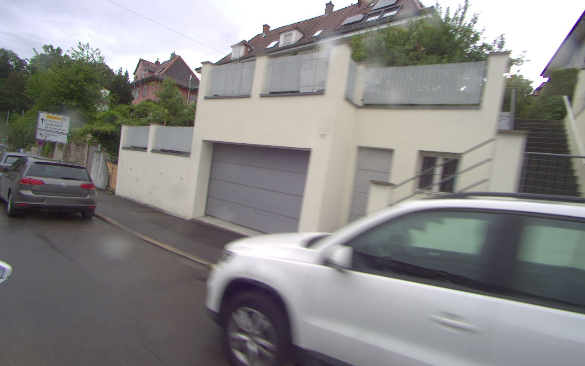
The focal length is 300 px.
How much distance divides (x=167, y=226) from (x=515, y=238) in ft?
25.6

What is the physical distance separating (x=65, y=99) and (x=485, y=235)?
38.8 meters

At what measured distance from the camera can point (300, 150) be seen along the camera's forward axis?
761cm

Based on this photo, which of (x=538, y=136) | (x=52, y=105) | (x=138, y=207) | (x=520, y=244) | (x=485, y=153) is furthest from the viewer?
(x=52, y=105)

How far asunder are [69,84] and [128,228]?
102 feet

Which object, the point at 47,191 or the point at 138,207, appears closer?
the point at 47,191

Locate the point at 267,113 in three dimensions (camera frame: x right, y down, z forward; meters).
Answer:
(-0.68, -1.91, 7.73)

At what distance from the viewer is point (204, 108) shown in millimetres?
9177

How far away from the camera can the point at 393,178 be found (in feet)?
23.0

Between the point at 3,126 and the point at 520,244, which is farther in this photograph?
the point at 3,126

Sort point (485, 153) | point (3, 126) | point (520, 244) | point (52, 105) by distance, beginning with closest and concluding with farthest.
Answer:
point (520, 244), point (485, 153), point (52, 105), point (3, 126)

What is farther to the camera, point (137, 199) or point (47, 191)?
point (137, 199)

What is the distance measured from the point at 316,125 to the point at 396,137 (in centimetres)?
189

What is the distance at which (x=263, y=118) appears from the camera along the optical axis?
7.80 metres

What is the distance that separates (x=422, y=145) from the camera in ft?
21.9

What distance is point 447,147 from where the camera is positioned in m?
6.43

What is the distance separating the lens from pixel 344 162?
7265 millimetres

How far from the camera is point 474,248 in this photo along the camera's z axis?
83.2 inches

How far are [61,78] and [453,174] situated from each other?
36918mm

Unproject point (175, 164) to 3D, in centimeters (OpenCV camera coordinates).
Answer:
(-396, -87, 1004)

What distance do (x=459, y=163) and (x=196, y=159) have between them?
7.21 metres

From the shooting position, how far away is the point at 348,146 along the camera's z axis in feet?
24.0

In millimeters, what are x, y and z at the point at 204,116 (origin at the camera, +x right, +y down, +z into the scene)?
(-2736, -2211, 9192)
